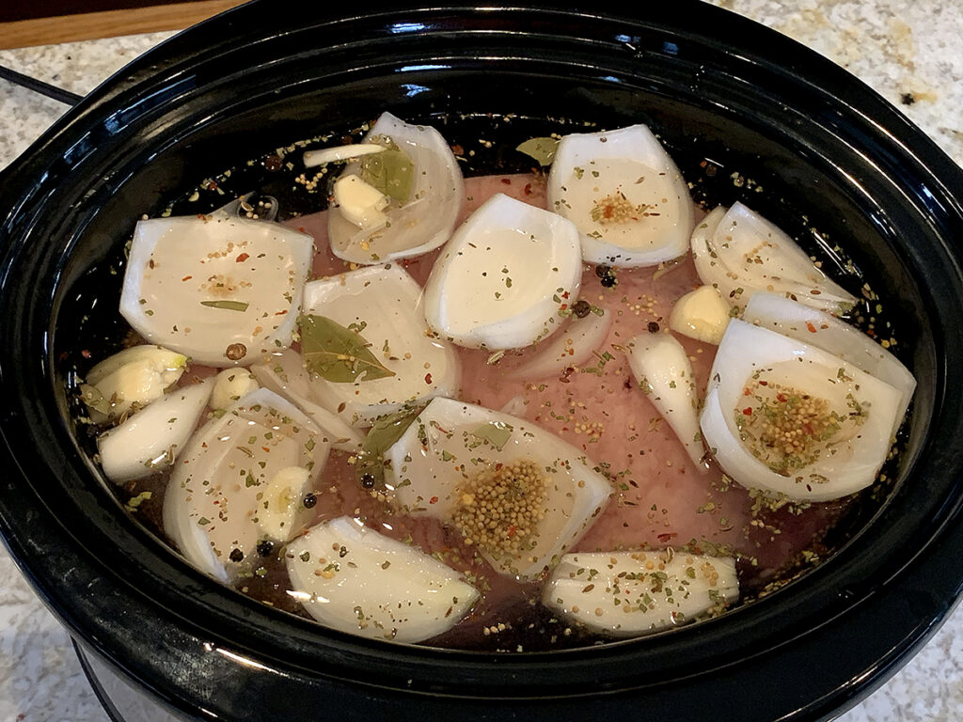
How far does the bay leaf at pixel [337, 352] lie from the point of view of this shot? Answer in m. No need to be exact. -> 0.39 m.
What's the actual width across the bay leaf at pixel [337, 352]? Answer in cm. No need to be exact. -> 2 cm.
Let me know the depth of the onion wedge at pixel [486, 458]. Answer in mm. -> 370 mm.
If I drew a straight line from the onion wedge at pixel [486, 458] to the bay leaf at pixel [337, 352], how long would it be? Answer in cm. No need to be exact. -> 6 cm.
